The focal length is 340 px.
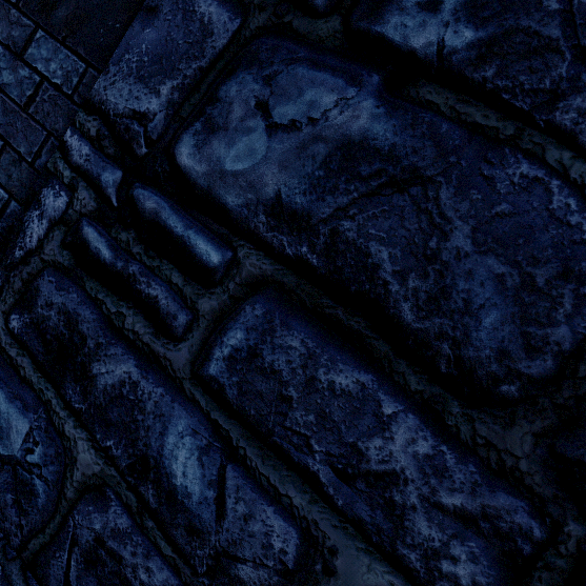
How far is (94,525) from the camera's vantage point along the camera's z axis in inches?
47.3

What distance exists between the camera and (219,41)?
42.2 inches

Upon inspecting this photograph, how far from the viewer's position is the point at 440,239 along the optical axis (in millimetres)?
879

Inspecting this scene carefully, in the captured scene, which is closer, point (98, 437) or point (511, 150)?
point (511, 150)

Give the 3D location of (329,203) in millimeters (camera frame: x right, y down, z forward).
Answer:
(109, -261, 967)

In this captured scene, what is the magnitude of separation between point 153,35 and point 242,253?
830mm

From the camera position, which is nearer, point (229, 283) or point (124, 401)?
point (229, 283)

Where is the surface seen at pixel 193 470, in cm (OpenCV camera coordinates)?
(-31, 56, 109)

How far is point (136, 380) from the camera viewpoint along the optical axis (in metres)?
1.16

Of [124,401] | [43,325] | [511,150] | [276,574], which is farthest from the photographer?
[43,325]

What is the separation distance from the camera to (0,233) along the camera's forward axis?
4.58 feet

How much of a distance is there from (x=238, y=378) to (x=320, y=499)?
414mm

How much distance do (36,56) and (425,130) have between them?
1533mm

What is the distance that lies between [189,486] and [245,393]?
1.17ft

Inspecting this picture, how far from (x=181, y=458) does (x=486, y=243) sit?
1106mm

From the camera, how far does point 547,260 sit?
807mm

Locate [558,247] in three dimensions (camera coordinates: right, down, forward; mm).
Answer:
(655, -112, 800)

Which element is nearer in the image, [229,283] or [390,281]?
[390,281]

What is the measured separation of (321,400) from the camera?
972 mm

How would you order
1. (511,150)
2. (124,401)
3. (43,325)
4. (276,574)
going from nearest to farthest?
(511,150), (276,574), (124,401), (43,325)

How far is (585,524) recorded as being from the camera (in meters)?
0.79

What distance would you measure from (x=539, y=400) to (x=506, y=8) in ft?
3.30

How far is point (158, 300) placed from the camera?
1133mm
